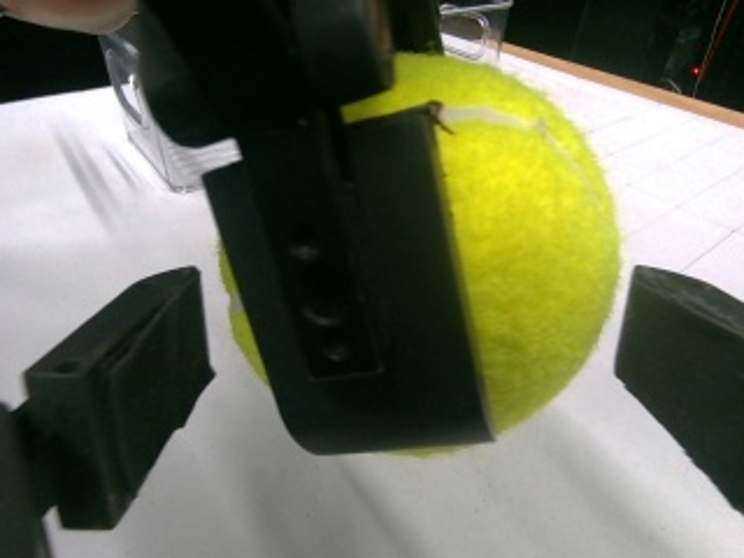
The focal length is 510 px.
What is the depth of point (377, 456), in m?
0.154
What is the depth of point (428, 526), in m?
0.138
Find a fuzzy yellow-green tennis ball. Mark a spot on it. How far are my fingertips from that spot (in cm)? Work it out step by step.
Where the fingertips would meet: pixel (411, 308), depth ≈ 11.2 cm
Fuzzy yellow-green tennis ball: pixel (526, 189), depth ≈ 5.2 cm
Forward = object depth - fingertip depth = 5.2 - 11.2 = -6.0 cm
Right of the fingertips ≈ 0.7 cm
Down from the fingertips ≈ -1.6 cm
Total distance = √(forward² + right² + down²) = √((-6.0)² + 0.7² + (-1.6)²) = 6.2 cm
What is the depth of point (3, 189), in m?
0.270
